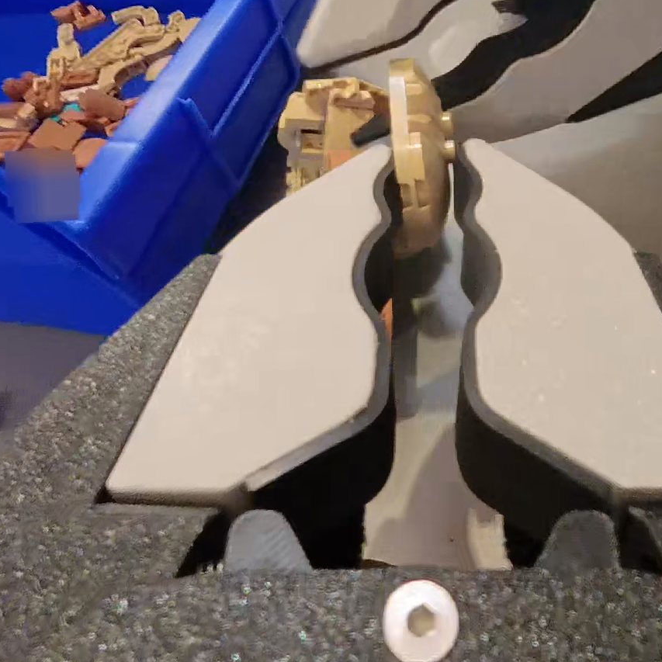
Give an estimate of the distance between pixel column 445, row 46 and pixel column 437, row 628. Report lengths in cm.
30.3
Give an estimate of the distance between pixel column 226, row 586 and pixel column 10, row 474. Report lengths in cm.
3.0
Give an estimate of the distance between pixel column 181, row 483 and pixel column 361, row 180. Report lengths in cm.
6.0
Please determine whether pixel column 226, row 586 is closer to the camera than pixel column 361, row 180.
Yes.
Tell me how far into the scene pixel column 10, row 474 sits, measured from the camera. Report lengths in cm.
7.5
